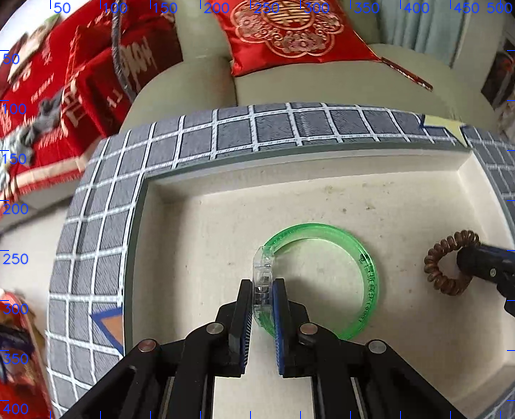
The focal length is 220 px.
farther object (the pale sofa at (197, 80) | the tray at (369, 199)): pale sofa
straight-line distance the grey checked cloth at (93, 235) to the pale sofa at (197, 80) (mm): 397
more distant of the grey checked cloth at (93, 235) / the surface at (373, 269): grey checked cloth at (93, 235)
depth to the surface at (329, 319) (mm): 113
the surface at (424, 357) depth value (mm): 87
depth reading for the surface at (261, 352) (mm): 108
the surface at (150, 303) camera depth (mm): 121
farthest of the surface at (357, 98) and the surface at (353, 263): surface at (357, 98)
